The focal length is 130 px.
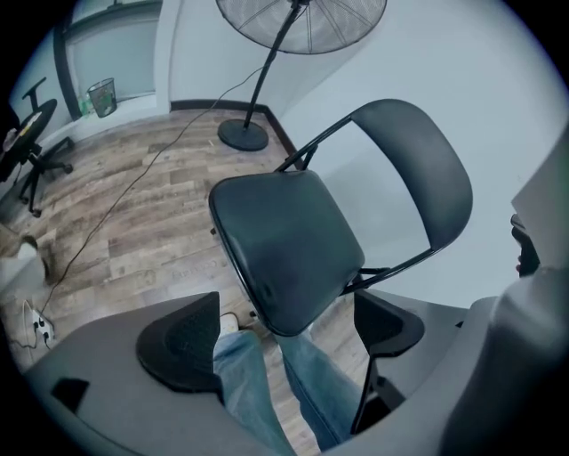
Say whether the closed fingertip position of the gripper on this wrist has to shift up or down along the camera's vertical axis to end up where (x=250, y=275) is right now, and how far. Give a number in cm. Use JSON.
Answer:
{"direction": "down", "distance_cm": 3.6}

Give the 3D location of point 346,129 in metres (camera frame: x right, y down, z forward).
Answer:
(0.335, -0.560, 0.632)

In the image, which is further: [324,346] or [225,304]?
[324,346]

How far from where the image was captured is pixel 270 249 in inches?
10.86

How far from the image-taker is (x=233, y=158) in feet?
2.663

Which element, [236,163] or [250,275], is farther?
[236,163]

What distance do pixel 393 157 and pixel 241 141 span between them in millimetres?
953

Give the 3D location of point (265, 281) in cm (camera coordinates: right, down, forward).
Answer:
(-4.3, 10.5, 24.7)

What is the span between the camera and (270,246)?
279 millimetres

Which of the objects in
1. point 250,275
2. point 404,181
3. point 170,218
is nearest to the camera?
point 250,275

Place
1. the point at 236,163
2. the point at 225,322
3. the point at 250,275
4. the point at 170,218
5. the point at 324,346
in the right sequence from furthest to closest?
1. the point at 236,163
2. the point at 324,346
3. the point at 170,218
4. the point at 225,322
5. the point at 250,275

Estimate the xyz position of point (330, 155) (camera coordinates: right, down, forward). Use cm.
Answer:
(27.2, -46.0, 77.4)

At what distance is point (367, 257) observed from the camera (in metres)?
0.755

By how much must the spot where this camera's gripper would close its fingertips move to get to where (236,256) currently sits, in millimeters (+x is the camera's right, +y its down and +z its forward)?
(-104, 2, 132)

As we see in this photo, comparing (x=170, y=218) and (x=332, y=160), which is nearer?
(x=170, y=218)

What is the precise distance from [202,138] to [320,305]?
1.161 meters

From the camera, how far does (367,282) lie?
31.9cm

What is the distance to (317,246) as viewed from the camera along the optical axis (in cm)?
33.7

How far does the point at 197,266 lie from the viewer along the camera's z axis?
52.3 centimetres

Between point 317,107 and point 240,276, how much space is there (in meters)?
1.062

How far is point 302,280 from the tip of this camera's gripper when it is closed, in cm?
18.6

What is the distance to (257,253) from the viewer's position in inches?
10.26

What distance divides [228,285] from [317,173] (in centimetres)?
87.7

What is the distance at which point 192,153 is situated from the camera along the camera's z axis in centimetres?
69.0

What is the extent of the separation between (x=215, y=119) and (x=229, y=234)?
1.213m

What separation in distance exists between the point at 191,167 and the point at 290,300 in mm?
865

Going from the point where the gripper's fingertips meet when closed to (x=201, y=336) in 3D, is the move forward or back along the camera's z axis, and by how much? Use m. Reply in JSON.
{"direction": "back", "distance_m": 0.062}
